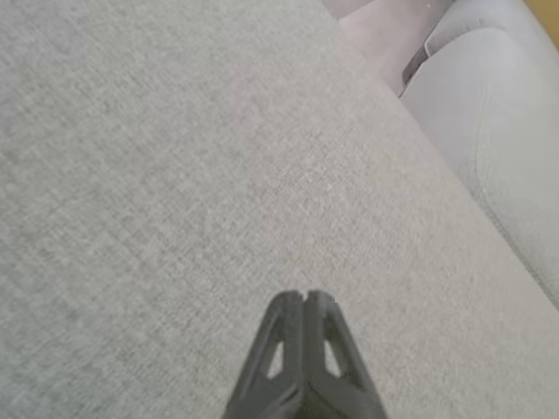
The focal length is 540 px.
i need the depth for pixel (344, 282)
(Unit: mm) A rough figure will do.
Approx. 204 millimeters

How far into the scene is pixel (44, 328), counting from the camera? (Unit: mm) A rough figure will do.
Approx. 123 millimeters

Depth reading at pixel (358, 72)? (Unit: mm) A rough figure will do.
Approx. 347 millimeters

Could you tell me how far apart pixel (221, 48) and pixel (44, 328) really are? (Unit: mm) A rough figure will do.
Approx. 148 millimeters

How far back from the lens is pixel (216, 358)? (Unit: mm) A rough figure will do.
Approx. 149 millimeters

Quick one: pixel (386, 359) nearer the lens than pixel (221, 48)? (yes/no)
Yes

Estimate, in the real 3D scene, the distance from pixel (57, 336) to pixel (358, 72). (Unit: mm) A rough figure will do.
Approx. 271 millimeters

